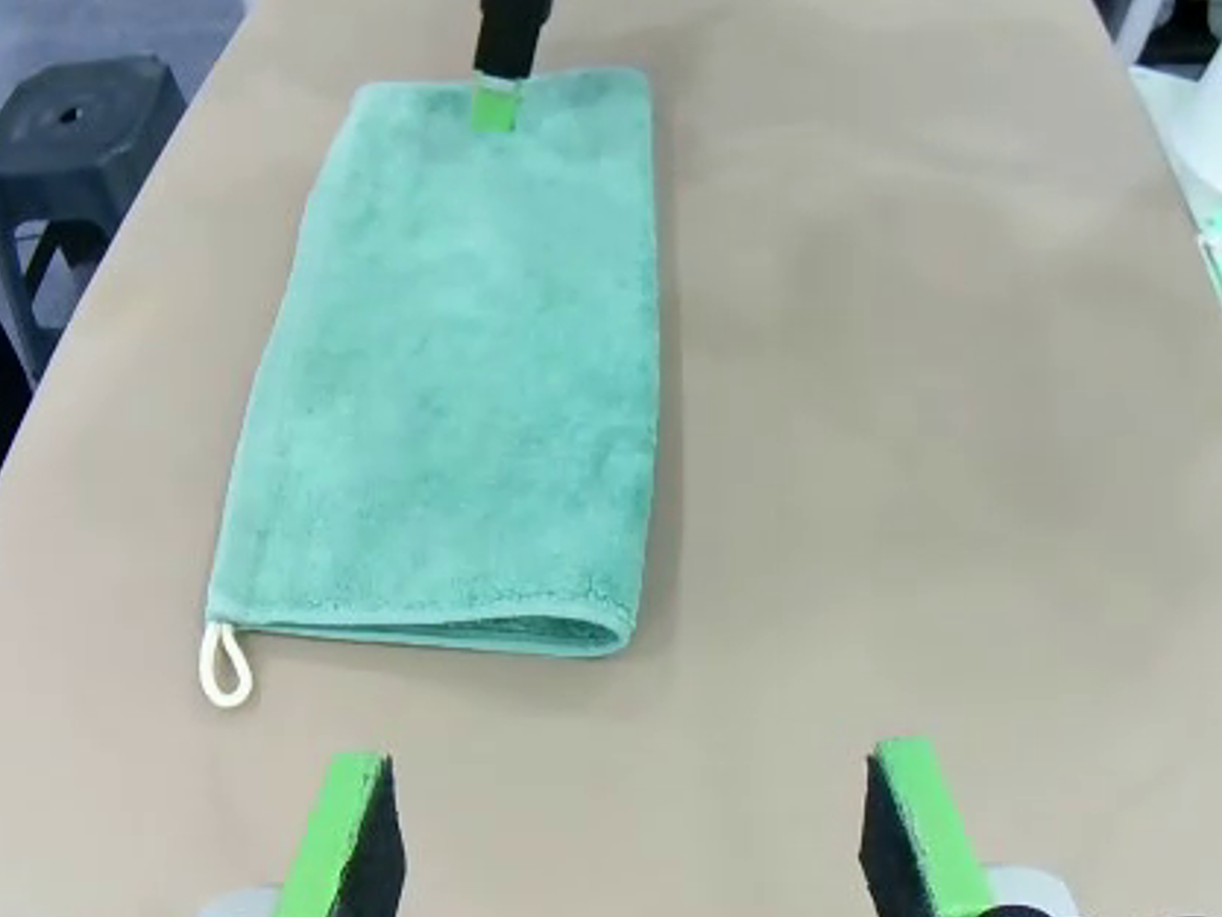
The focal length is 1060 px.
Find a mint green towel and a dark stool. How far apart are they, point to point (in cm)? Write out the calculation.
Mint green towel: at (443, 470), depth ≈ 43.1 cm
Dark stool: at (71, 145), depth ≈ 123.7 cm
Gap across the image ≈ 82.1 cm
Depth gap = 123.7 - 43.1 = 80.6 cm
Total distance = √(gap across the image² + depth gap²) = √(82.1² + 80.6²) = 115.1 cm
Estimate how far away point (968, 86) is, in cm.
61.7
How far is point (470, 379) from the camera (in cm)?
45.6
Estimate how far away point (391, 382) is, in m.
0.45
